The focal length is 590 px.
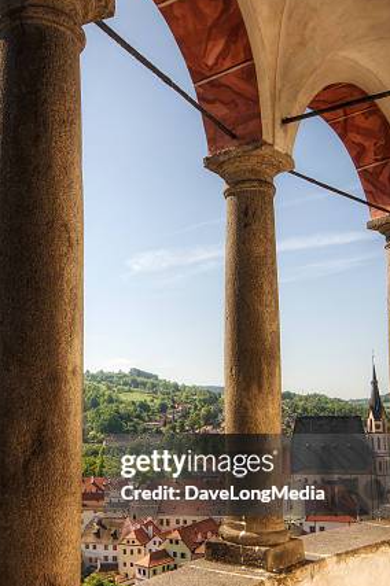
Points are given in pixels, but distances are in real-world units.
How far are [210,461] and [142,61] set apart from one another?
3.18m

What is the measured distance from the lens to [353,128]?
25.3 ft

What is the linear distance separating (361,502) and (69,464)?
3402 cm

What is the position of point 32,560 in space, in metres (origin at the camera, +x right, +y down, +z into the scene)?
(-0.69, 1.14, 2.40)

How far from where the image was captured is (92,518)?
150 ft

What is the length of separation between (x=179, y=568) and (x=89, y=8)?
12.8ft

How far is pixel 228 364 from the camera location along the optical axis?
487 centimetres

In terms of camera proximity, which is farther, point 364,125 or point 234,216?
point 364,125

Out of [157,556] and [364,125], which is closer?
[364,125]

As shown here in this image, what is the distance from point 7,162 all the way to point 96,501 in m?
43.4

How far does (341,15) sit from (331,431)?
39.7 m

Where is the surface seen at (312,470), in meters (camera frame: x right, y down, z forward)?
(8.99, 13.60, 44.55)

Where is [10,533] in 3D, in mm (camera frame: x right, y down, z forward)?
(-790, 1028, 2413)

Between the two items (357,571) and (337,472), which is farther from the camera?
(337,472)

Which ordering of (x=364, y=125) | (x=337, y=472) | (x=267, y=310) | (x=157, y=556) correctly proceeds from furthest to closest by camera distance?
1. (x=337, y=472)
2. (x=157, y=556)
3. (x=364, y=125)
4. (x=267, y=310)

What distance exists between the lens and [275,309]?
16.4 feet

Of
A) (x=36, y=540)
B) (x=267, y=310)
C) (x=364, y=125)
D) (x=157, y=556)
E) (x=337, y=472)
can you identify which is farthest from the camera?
(x=337, y=472)

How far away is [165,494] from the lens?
18.0 feet

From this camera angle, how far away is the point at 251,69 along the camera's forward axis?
5468 millimetres

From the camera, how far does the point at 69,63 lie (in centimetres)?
287

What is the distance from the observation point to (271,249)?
5042mm

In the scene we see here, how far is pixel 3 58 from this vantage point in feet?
9.35

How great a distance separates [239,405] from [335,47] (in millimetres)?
3831
